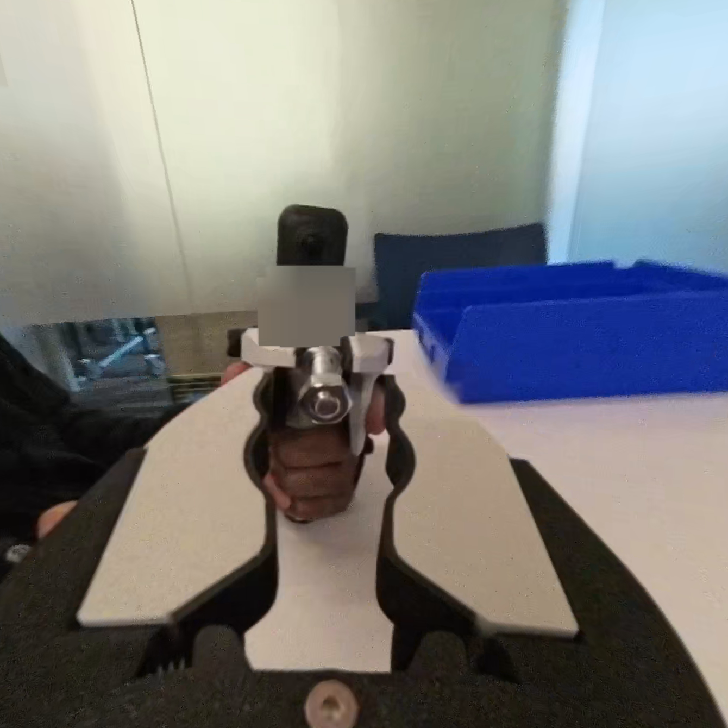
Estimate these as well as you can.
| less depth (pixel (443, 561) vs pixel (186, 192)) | Pixel (443, 561) |
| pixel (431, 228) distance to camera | 4.6 ft |
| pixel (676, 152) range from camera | 3.2 ft |
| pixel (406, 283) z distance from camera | 4.1 ft |
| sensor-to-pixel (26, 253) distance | 4.1 ft |
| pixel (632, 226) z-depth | 3.6 ft |
